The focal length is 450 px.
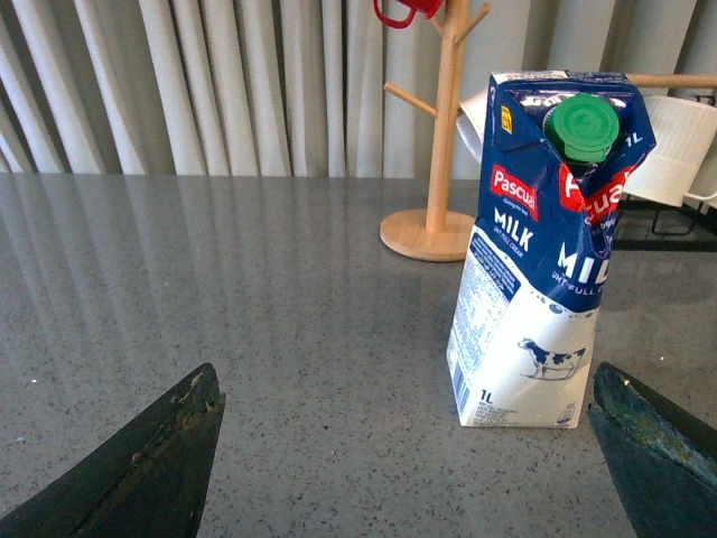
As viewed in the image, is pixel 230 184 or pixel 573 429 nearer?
pixel 573 429

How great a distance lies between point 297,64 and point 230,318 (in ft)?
1.404

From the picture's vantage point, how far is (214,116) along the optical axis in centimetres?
69.6

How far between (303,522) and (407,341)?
0.167 metres

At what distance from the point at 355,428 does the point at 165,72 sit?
621mm

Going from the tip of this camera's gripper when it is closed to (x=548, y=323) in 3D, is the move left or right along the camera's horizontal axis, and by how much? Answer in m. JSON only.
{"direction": "right", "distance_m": 0.081}

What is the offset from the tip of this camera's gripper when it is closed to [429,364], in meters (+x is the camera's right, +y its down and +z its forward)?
(0.044, 0.045, 0.231)

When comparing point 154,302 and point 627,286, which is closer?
point 154,302

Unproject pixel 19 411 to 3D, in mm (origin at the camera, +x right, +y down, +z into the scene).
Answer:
(-219, 88, 286)

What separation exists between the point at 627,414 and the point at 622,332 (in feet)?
1.095

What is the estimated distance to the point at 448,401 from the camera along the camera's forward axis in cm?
29.9

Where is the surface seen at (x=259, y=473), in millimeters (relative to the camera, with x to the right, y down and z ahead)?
(-55, 110, 248)

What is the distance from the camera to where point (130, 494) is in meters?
0.066

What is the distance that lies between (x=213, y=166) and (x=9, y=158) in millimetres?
349

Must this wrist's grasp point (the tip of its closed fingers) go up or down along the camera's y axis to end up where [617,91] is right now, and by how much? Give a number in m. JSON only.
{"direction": "up", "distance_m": 0.105}

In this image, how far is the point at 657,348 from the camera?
35.3 centimetres

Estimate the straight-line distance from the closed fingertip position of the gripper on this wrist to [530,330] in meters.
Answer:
0.140

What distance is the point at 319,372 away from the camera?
32.4cm

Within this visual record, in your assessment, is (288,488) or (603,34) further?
(603,34)

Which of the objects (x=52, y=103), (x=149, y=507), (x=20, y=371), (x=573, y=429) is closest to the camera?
(x=149, y=507)

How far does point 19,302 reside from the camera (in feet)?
1.321

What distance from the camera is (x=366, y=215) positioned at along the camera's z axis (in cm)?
60.3

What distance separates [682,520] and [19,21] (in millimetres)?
880

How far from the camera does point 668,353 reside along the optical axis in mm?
348

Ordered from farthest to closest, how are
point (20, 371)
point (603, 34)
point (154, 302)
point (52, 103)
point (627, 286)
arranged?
1. point (52, 103)
2. point (603, 34)
3. point (627, 286)
4. point (154, 302)
5. point (20, 371)

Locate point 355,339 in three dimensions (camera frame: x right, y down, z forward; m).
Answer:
(-0.002, 0.051, 0.360)

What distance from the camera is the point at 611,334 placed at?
36.9 cm
